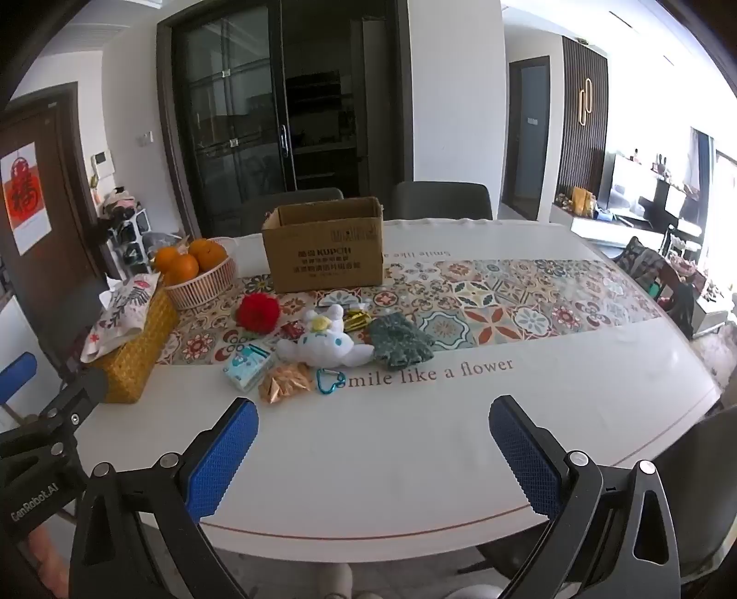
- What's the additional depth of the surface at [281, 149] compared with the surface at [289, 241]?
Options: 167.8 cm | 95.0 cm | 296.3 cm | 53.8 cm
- 95.0 cm
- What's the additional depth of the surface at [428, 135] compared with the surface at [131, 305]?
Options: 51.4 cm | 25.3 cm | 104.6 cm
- 104.6 cm
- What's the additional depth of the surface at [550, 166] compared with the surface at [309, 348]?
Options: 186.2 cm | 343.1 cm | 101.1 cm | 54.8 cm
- 186.2 cm
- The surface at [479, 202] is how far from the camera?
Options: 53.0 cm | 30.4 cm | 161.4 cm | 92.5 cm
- 92.5 cm
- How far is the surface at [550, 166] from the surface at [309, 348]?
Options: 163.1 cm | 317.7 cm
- 317.7 cm
